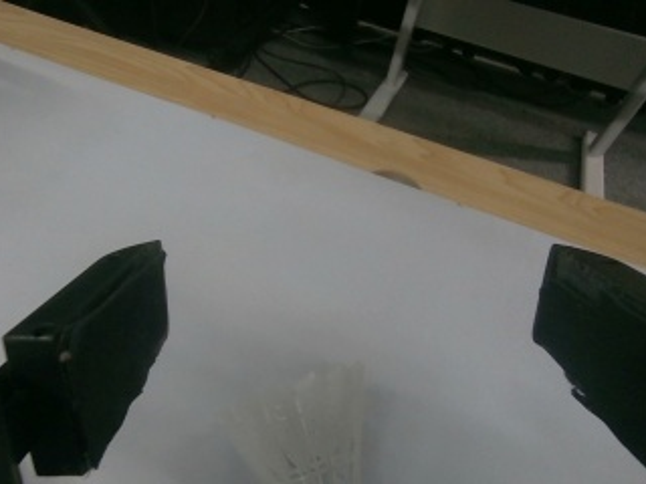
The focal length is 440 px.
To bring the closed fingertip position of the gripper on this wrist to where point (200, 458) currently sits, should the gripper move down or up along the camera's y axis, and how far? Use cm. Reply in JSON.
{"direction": "down", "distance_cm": 8.7}

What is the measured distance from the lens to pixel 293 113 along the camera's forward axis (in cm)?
40.3

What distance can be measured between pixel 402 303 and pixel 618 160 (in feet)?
5.706

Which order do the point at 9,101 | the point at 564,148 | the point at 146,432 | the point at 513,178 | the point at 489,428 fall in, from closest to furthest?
1. the point at 146,432
2. the point at 489,428
3. the point at 9,101
4. the point at 513,178
5. the point at 564,148

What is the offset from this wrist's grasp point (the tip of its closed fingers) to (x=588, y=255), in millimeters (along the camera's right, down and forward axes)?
(47, -4, -26)

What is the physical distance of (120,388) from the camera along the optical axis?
2.83 inches

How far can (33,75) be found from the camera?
0.347m

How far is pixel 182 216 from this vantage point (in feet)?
0.898

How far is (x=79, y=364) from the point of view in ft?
0.198

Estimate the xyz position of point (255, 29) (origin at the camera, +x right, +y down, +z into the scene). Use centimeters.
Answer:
(-26.1, -82.0, 167.4)

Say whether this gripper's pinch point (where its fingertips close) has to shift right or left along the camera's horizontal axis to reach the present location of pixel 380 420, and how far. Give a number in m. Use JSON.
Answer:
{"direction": "right", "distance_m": 0.023}

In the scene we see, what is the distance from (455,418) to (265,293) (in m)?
0.117

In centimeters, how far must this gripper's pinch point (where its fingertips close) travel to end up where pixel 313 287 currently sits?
14.4

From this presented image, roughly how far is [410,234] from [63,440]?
0.832ft

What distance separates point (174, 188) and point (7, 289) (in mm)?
112

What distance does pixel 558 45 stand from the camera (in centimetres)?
141.1

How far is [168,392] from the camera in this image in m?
0.203

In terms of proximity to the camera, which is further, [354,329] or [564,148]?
[564,148]

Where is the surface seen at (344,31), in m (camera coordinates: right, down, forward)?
(0.087, -0.877, 1.822)

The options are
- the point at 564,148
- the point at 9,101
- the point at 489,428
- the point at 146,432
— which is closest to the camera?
the point at 146,432

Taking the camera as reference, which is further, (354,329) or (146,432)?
(354,329)

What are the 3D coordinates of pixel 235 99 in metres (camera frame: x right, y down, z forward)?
(-0.082, -0.132, 0.405)

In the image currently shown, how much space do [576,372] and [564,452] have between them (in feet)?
0.559

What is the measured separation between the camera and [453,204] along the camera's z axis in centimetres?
32.0

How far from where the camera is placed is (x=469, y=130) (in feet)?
5.147

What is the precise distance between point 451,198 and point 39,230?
290mm
